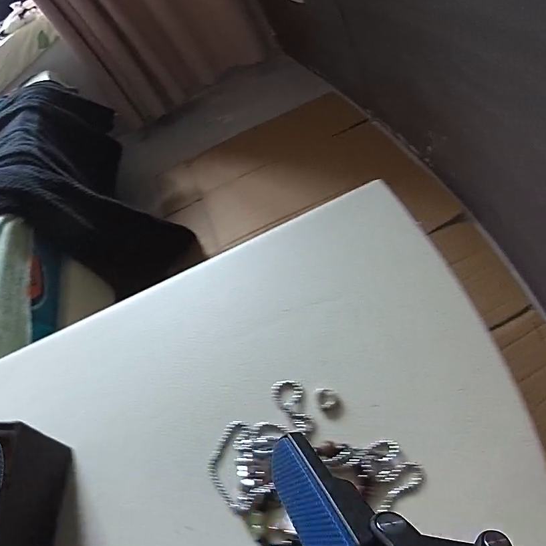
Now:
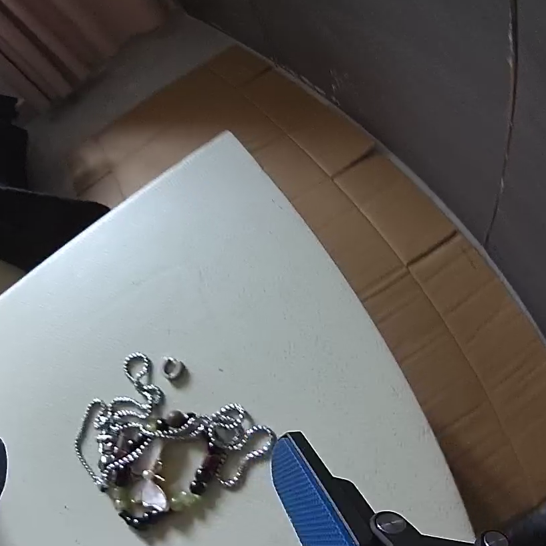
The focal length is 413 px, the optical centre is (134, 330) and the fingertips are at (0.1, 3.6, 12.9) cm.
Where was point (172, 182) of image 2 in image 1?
[323, 218]
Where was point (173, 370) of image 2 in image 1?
[327, 401]
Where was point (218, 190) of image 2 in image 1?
[370, 233]
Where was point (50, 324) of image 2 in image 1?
[186, 338]
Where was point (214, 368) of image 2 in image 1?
[369, 403]
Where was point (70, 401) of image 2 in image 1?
[206, 420]
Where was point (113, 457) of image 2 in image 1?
[260, 481]
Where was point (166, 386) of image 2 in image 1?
[319, 416]
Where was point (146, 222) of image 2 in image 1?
[298, 252]
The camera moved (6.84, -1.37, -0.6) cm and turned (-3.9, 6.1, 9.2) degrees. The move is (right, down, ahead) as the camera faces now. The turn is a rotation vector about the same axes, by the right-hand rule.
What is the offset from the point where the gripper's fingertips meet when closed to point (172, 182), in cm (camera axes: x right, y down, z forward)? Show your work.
Match in image 1: (323, 218)
Lens distortion: too large to triangulate
Estimated depth ≈ 29.0 cm
Right of the camera ≈ 2.7 cm
Down from the camera ≈ -10.9 cm
From the fingertips = (right, down, depth) − fingertips = (2.7, -10.9, 29.0) − (0.1, 3.6, 12.9) = (2.6, -14.5, 16.1) cm
Between the fingers? no
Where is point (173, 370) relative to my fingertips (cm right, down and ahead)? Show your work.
Match in image 1: (327, 401)
Lens distortion: too large to triangulate
Estimated depth ≈ 23.4 cm
Right of the camera = (x − centre x) × depth / focal length = (173 − 134) × 23.4 / 413 = 2.2 cm
Down from the camera = (y − centre y) × depth / focal length = (370 − 330) × 23.4 / 413 = 2.3 cm
From the fingertips = (right, down, depth) − fingertips = (2.2, 2.3, 23.4) − (0.1, 3.6, 12.9) = (2.1, -1.3, 10.5) cm
Between the fingers? no
